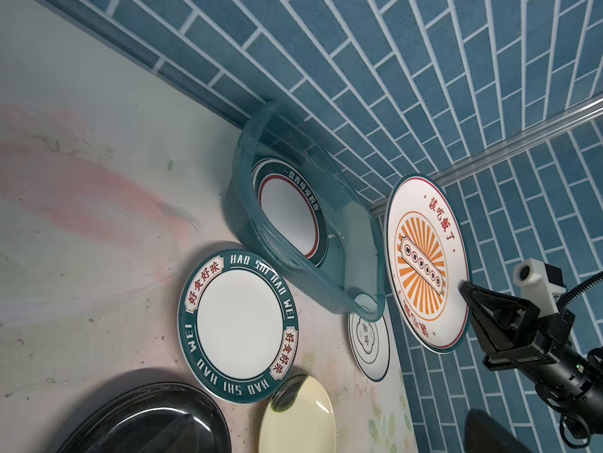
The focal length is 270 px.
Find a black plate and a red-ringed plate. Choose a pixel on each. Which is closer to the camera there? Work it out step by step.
Black plate: at (140, 438), depth ≈ 23.4 cm
Red-ringed plate: at (288, 210), depth ≈ 47.9 cm
Comparison: 23.4 < 47.9
Closer: black plate
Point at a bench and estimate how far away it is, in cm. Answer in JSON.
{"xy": [56, 210], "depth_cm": 24.1}
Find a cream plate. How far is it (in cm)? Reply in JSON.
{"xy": [296, 434], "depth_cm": 38.6}
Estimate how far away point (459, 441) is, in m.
0.698
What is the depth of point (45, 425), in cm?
20.1
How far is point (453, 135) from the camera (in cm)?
63.3
